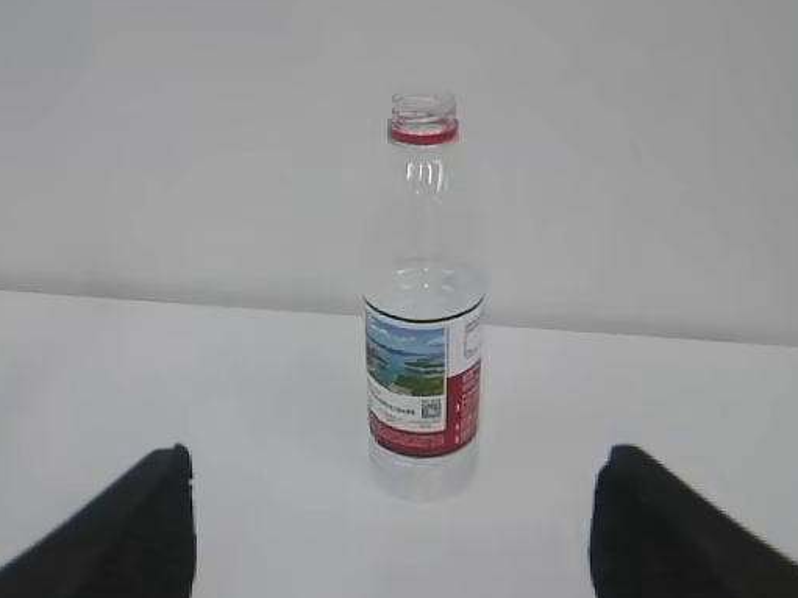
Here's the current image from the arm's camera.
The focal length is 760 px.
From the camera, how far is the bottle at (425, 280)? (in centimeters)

36.0 centimeters, roughly.

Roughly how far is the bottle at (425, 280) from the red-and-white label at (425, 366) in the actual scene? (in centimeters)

The distance is about 4.6 centimeters.

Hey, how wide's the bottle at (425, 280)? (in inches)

Somewhere near 2.3 inches.

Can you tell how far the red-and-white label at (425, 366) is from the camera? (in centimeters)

37.9 centimeters from the camera.

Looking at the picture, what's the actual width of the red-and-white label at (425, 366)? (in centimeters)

About 5.8 centimeters across.

